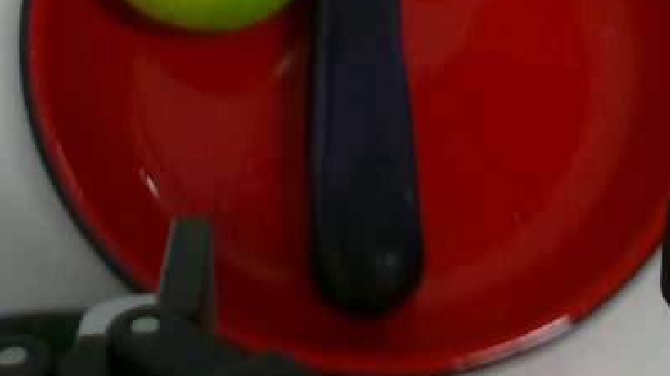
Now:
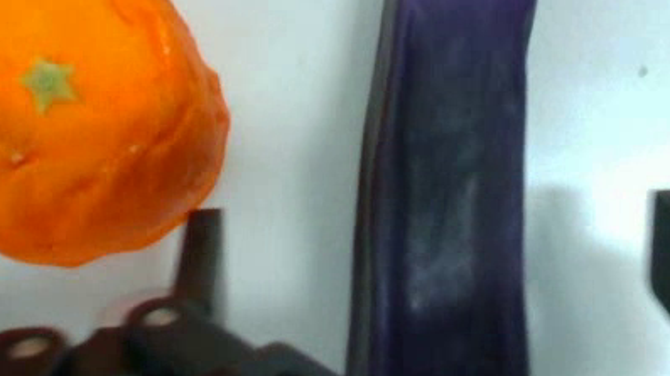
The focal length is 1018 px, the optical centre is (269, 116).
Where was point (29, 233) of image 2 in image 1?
out of view
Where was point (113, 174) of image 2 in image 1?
out of view
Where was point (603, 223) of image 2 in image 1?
out of view
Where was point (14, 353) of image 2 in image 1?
on the gripper
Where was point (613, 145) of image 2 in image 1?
out of view
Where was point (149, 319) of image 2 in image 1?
on the gripper
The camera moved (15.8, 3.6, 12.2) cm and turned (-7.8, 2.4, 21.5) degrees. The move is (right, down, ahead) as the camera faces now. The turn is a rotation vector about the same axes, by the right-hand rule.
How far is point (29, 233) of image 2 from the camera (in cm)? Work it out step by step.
Match in image 1: out of view, so can't triangulate
Estimated depth ≈ 19.8 cm
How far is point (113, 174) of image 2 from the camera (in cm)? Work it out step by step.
Match in image 1: out of view, so can't triangulate
Estimated depth ≈ 19.4 cm
